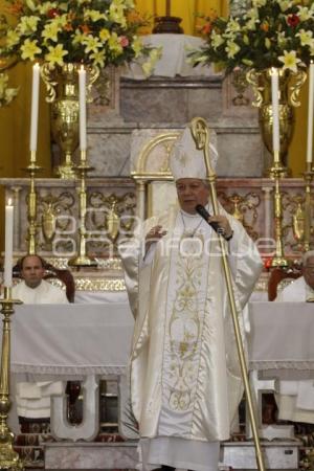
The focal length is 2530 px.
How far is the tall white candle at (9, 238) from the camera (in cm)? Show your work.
Edges: (9, 198), (7, 288)
Physical size ≈ 39.3 cm
Size in the image = √((9 - 7)² + (288 - 198)²) = 90 px
Distance from the camera = focal length × physical size / size in the image = 2530 × 39.3 / 90 = 1104.8 cm
